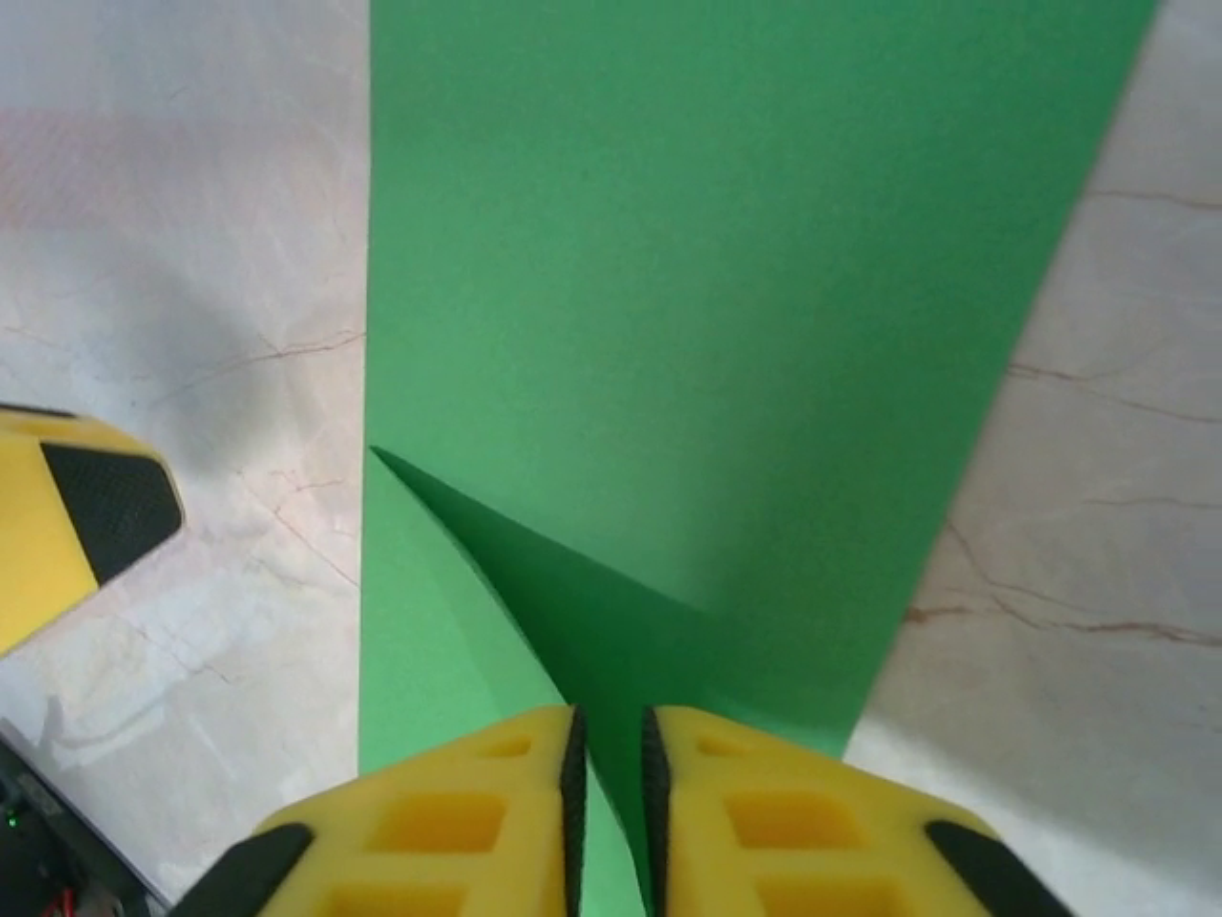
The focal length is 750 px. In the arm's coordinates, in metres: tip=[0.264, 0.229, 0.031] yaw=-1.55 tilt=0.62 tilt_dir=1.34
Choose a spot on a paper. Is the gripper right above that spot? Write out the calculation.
Paper: at (711, 258)
Spot straight below the gripper: (697, 662)
Error right in the picture ~ 0.000 m
Error up in the picture ~ 0.057 m
Picture right, in the arm's axes = (cos(yaw), sin(yaw)) = (cos(-1.55), sin(-1.55)) = (0.021, -1.000)
Picture up, in the arm's axes = (-sin(yaw), cos(yaw)) = (1.000, 0.021)
Move = error right * picture right + error up * picture up = 0.000 * (0.021, -1.000) + 0.057 * (1.000, 0.021) = (0.057, 0.001) m
Goal = tip + move = (0.264, 0.229) + (0.057, 0.001) = (0.321, 0.230) m
Distance to move = sqrt(0.057**2 + 0.001**2) = 0.057 m
Lined up (within 0.02 m)? 0.057 >= 0.02, so no
